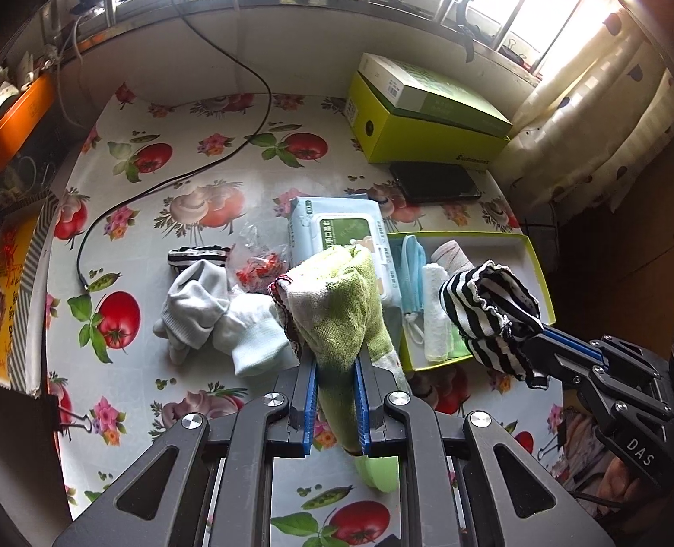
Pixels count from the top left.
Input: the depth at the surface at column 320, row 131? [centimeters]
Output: 39.6 centimeters
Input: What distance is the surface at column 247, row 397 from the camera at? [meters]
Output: 0.229 meters
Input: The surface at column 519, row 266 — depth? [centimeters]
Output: 36.8 centimeters
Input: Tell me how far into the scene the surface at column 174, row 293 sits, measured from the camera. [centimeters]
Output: 20.1 centimeters
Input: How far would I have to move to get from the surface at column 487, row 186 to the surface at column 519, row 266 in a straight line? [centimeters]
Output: 17.4 centimeters
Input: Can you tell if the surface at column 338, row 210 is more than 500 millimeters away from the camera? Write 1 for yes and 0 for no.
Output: 0
